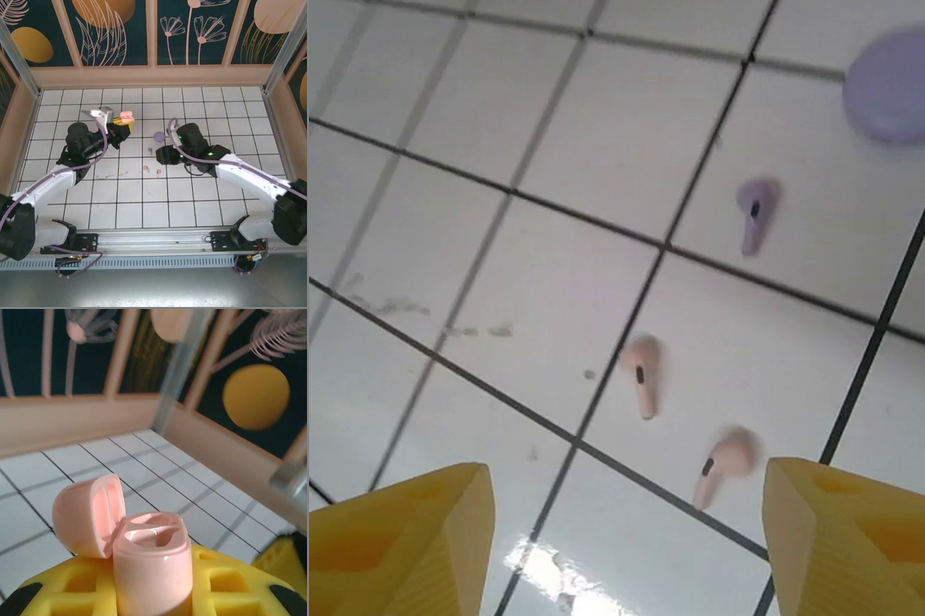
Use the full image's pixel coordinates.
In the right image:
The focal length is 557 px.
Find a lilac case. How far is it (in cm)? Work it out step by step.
Location: (911, 82)
Edge pixels: (898, 146), (922, 27)
Size in the image = √((922 − 898)² + (146 − 27)²) = 121 px
Actual size ≈ 4.9 cm
Distance from the camera = focal length × actual size / size in the image = 557 × 4.9 / 121 = 22.6 cm
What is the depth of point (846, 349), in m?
0.220
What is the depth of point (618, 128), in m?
0.291
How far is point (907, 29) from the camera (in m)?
0.242
